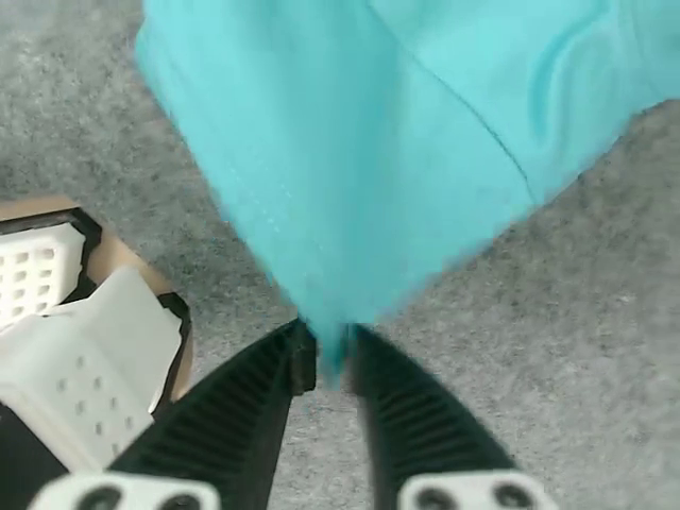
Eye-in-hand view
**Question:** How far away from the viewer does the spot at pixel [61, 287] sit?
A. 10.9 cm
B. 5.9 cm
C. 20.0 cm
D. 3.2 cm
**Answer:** C.

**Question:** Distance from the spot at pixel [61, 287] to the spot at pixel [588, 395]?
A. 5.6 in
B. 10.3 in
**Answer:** B.

